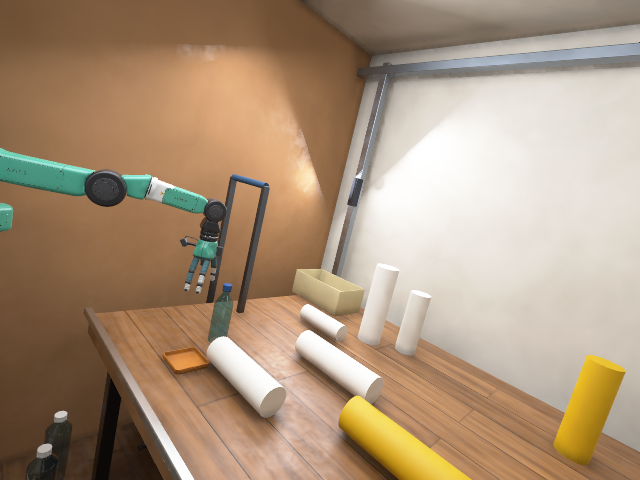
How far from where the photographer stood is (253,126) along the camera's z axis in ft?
5.97

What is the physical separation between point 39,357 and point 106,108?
1063 mm

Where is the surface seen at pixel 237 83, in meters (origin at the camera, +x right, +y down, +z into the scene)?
(-0.410, -0.778, 1.693)

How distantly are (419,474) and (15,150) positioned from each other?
1603 mm

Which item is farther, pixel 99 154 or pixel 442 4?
pixel 442 4

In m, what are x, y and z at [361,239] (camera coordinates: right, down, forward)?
(0.277, -0.003, 2.275)

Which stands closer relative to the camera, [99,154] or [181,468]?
[181,468]

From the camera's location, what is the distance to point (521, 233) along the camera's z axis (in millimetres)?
1628

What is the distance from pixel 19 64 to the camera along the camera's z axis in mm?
1147

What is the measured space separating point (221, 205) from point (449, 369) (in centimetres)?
118.6

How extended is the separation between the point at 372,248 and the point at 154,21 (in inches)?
63.46

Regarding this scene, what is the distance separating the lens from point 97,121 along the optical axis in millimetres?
1339

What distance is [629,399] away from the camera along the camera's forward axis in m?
1.34

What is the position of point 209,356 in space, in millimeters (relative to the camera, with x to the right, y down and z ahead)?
(-353, 372, 1087)

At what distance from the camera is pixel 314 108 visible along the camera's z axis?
207.2 centimetres

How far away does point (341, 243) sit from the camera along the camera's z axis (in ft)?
7.42

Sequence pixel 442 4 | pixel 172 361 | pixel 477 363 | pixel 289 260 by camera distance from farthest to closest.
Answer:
pixel 289 260, pixel 477 363, pixel 442 4, pixel 172 361

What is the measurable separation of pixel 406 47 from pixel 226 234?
5.069 ft

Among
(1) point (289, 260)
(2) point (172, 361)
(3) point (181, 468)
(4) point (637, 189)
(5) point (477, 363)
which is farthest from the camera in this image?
(1) point (289, 260)

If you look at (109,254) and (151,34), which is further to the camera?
(109,254)

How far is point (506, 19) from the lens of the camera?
155.3cm

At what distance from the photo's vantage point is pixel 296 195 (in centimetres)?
216.0

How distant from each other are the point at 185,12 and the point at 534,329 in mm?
2090
